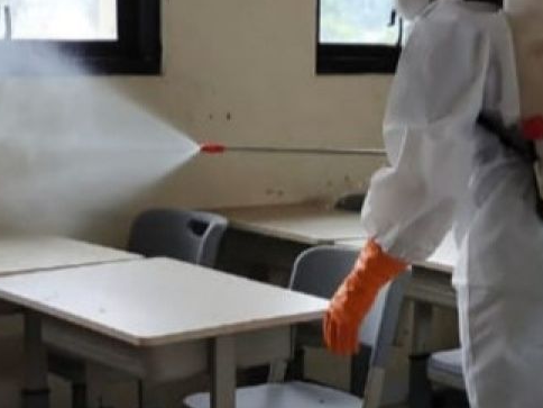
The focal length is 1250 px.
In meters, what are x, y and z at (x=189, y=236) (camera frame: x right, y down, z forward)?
(-0.24, 0.09, 3.69)

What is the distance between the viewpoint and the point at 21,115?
374 centimetres

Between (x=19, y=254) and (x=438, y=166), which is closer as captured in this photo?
(x=438, y=166)

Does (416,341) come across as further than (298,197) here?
No

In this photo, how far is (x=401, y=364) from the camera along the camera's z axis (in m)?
4.49

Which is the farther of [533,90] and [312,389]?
[312,389]

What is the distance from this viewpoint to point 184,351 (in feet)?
8.60

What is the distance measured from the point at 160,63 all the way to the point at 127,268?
1.02 metres

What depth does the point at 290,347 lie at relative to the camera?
9.10 feet

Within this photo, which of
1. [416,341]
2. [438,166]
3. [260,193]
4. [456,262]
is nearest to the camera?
[438,166]

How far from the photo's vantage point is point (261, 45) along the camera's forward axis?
4139mm

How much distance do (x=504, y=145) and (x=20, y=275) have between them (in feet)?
3.90

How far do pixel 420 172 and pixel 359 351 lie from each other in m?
0.75

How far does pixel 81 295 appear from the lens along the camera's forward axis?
2821mm

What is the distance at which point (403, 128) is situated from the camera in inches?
101

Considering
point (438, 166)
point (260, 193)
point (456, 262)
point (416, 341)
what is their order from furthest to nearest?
1. point (260, 193)
2. point (416, 341)
3. point (456, 262)
4. point (438, 166)

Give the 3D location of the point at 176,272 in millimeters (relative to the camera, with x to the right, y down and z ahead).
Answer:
(-228, 165, 3083)

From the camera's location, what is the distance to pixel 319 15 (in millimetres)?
4295

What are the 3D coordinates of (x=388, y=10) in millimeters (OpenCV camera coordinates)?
(429, -707, 4537)

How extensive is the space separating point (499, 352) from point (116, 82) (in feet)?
5.63

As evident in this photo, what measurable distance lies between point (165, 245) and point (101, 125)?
1.43ft

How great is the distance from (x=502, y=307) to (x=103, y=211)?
5.40ft

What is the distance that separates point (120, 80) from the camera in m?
3.90
